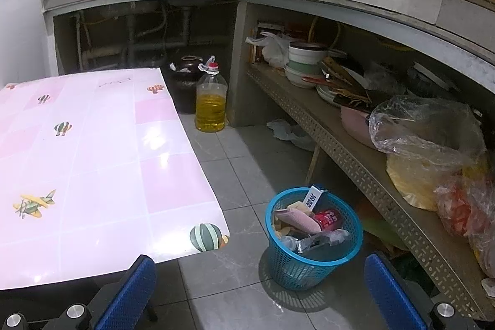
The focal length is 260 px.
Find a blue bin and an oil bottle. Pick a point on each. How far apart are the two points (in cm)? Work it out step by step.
Blue bin: pixel (297, 272), depth: about 60.3 cm
Oil bottle: pixel (210, 89), depth: about 119.5 cm
Gap in the image plane: about 76.0 cm
Depth gap = 119.5 - 60.3 = 59.2 cm
Straight-line distance = sqrt(gap in the image plane^2 + depth gap^2) = sqrt(76.0^2 + 59.2^2) = 96.3 cm
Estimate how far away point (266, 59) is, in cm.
106.0
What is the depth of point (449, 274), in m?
0.363
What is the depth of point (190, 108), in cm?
139.1
